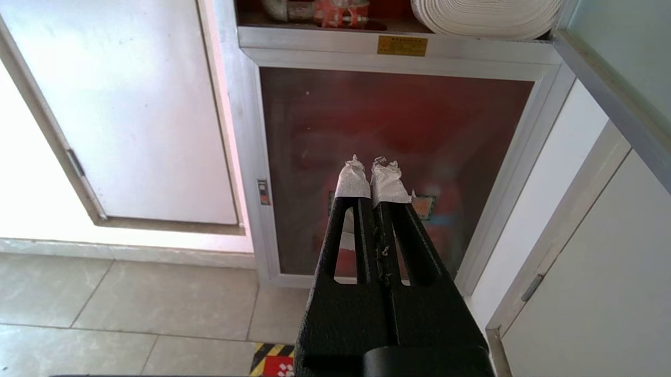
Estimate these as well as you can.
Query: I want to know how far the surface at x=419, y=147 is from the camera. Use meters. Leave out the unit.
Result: 0.81
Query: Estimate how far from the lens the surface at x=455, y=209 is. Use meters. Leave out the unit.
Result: 0.93
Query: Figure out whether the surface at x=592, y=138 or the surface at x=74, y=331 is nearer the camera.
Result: surface at x=592, y=138
